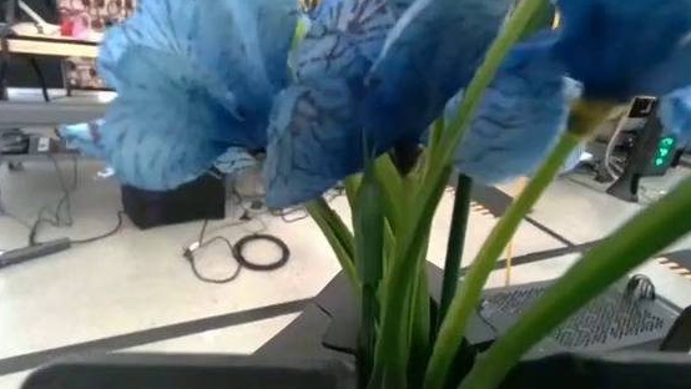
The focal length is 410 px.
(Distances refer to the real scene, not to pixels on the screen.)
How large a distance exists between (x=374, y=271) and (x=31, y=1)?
9.633 feet

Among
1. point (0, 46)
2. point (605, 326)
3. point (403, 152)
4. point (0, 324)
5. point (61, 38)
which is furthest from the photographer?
point (61, 38)

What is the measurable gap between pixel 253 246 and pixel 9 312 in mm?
971

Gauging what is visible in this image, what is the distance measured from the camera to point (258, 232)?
2.155 meters

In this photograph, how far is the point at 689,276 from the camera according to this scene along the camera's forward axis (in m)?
2.324

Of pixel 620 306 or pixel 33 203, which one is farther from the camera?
pixel 33 203

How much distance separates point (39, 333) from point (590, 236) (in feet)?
9.724

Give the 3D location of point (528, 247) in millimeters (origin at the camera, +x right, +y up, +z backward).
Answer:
(1104, -321, -2415)

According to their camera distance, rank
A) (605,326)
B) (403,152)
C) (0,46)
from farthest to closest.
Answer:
(0,46) → (605,326) → (403,152)

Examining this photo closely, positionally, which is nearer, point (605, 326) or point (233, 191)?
point (605, 326)

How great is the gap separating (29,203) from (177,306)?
3.850 ft

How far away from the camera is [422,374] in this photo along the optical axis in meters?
0.080

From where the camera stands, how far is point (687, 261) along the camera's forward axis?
250.4cm

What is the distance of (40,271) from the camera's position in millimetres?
1649

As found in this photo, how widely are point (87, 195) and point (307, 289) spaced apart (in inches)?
55.73

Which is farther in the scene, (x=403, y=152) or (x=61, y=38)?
(x=61, y=38)

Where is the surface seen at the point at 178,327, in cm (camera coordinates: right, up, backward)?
(-61.3, -49.0, -147.4)

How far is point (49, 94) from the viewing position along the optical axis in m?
2.358

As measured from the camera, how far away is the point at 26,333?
1.355 metres

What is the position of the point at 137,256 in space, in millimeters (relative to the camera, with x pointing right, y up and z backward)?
(-945, -282, -1832)

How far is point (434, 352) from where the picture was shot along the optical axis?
73 millimetres

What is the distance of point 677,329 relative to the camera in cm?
49.4

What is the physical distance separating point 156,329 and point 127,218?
0.868 metres
